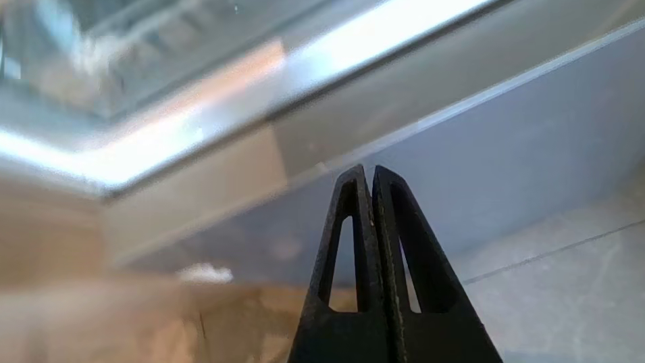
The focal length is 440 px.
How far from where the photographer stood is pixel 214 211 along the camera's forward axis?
1.235 feet

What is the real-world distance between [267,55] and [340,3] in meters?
0.067

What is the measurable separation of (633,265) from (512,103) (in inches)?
31.35

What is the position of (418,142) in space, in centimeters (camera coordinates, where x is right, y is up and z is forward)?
(7.9, 3.1, 36.2)

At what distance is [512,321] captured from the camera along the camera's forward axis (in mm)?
965

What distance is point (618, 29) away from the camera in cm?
30.5

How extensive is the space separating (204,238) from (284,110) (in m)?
0.138

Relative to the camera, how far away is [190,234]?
0.389 metres

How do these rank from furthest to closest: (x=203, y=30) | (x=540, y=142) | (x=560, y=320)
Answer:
(x=560, y=320), (x=540, y=142), (x=203, y=30)

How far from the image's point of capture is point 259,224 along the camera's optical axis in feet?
1.356

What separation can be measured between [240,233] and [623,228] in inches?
35.61

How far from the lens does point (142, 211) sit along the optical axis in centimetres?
40.0

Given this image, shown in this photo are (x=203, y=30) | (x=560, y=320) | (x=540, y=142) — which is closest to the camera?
(x=203, y=30)

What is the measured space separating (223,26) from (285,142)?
10.0 centimetres

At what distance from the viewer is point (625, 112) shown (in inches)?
18.77

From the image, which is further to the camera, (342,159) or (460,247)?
(460,247)

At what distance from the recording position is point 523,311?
3.158 ft

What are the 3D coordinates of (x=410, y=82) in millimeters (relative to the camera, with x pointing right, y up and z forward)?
(69, 77, 346)

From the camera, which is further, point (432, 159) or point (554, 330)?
point (554, 330)

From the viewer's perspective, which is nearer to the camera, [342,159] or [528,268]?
[342,159]

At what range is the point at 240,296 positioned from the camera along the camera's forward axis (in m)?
1.187

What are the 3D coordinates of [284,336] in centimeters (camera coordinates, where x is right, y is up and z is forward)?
(-9.7, -39.2, 110.2)

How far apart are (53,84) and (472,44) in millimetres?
314
